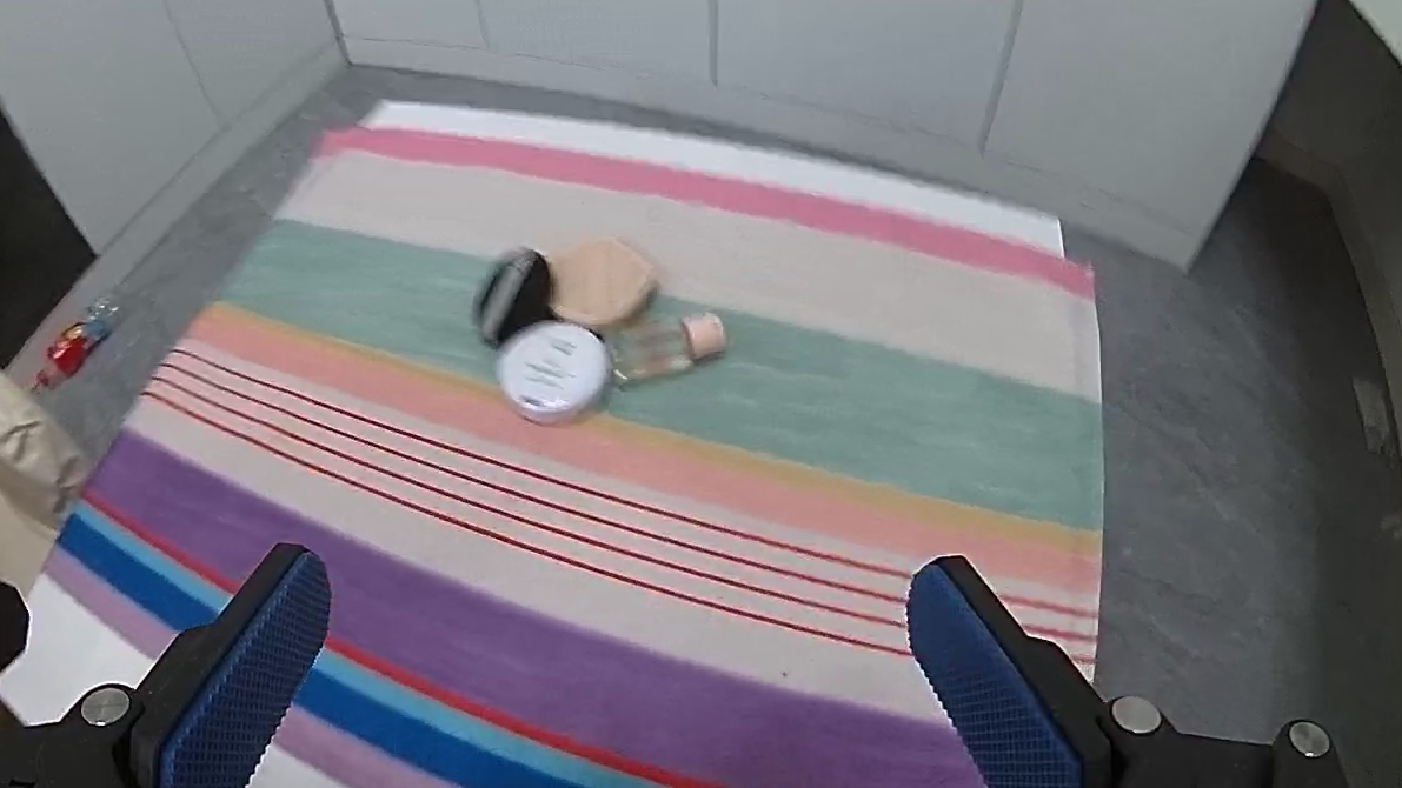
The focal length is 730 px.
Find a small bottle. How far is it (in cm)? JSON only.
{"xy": [651, 349], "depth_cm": 38.1}
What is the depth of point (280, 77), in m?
1.375
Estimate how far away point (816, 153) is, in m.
1.208
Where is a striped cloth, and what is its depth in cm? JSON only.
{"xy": [618, 658], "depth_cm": 29.4}
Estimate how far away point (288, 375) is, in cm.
40.2
